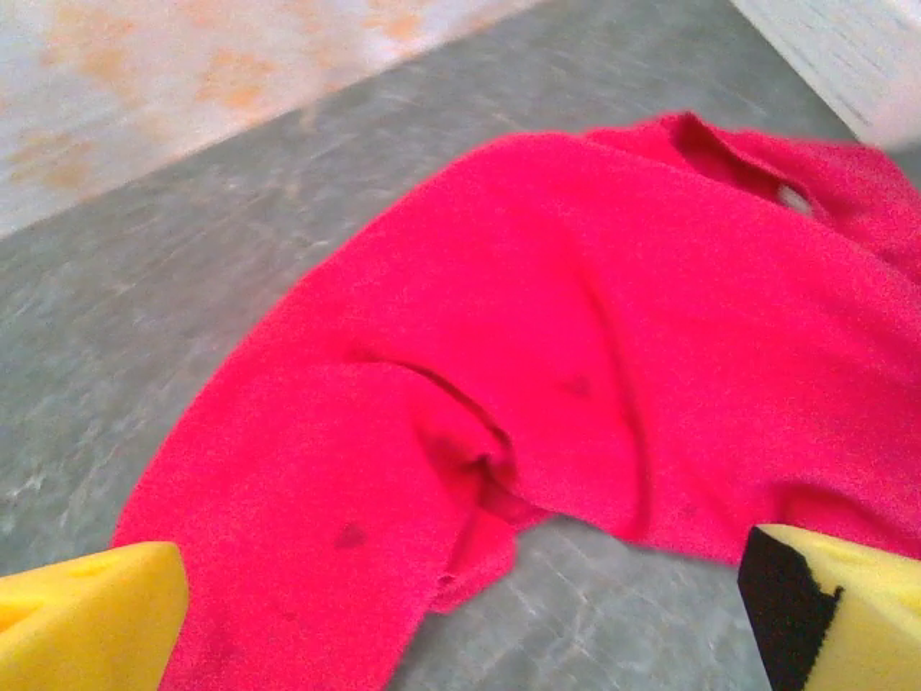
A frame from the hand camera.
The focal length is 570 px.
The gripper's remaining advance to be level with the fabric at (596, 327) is 192 mm.
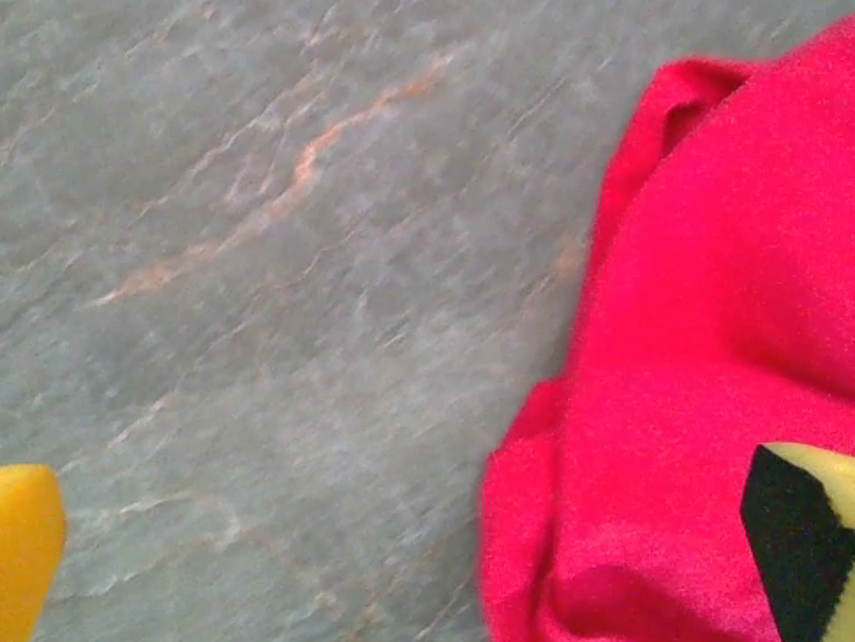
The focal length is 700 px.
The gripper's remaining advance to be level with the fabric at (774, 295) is 108 mm.
